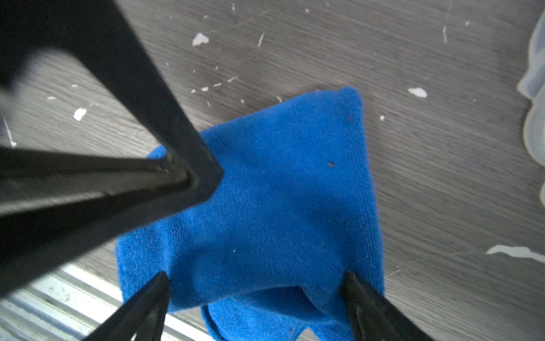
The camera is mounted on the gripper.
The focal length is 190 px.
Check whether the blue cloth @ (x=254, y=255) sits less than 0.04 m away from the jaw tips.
Yes.
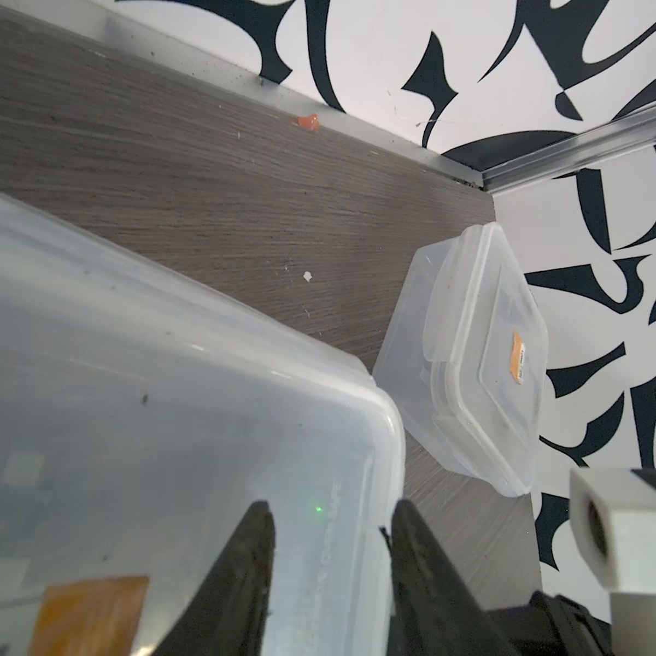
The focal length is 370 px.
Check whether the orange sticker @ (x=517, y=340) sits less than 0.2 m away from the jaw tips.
No.
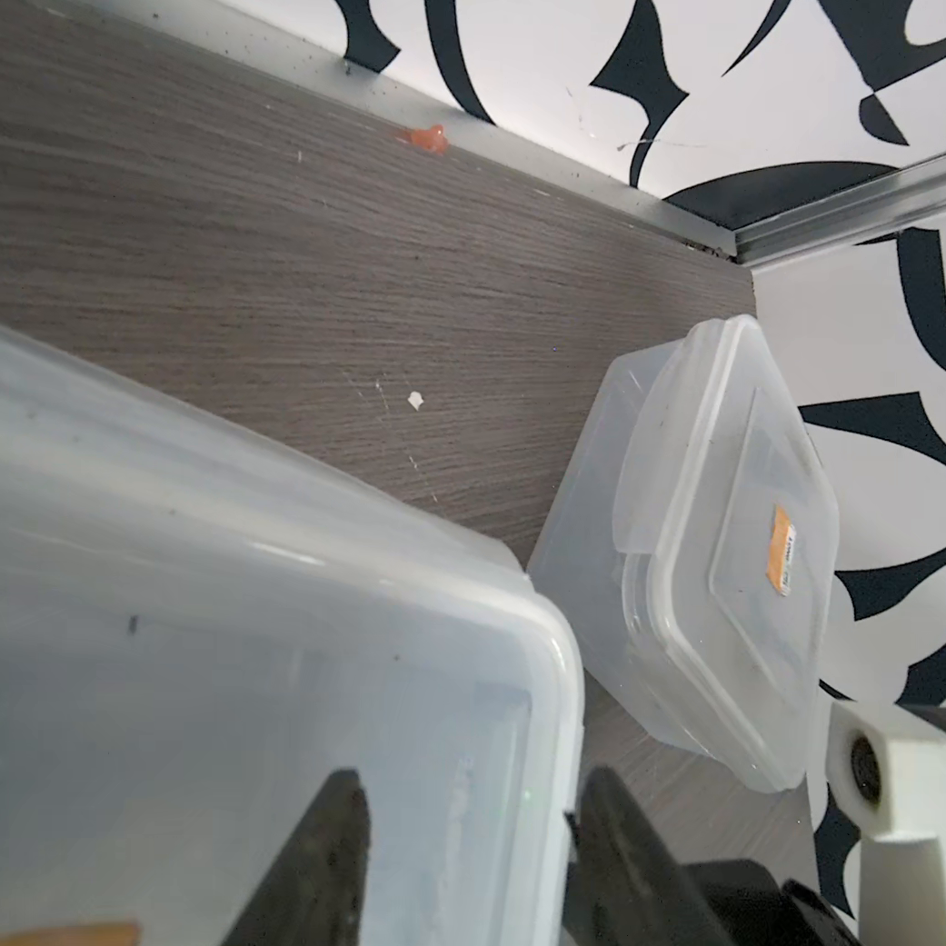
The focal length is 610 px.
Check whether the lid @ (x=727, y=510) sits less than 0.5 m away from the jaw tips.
Yes.
